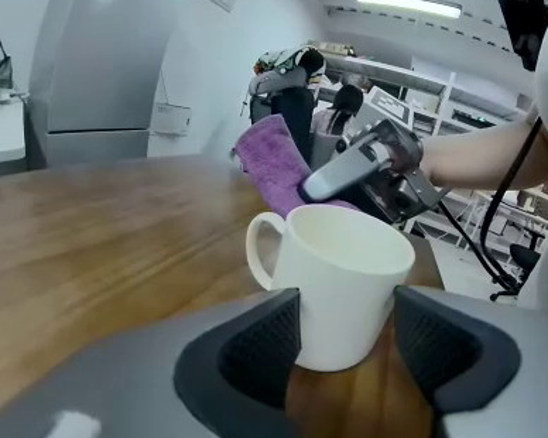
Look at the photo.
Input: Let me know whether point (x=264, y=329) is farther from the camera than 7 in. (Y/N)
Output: N
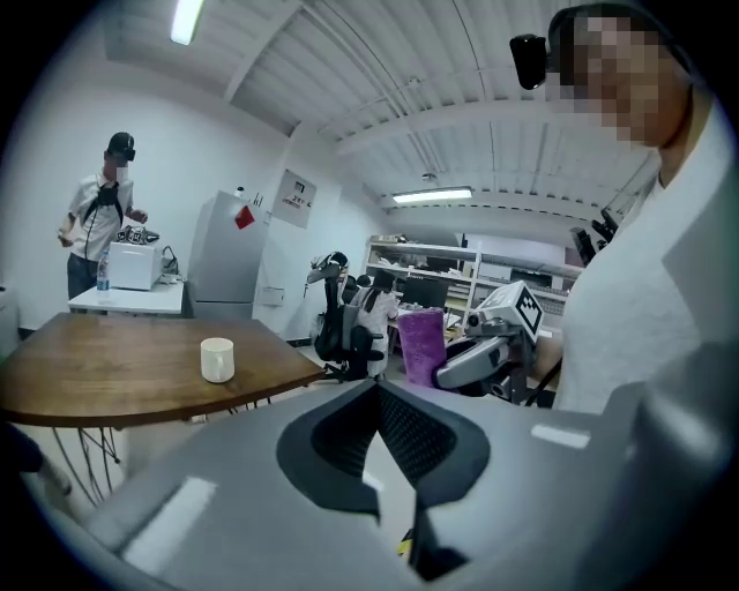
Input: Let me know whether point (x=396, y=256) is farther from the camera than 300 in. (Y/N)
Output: N
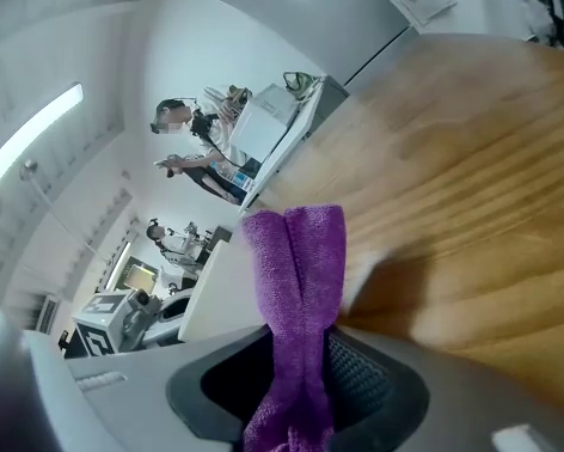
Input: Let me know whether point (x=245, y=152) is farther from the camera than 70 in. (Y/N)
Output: N
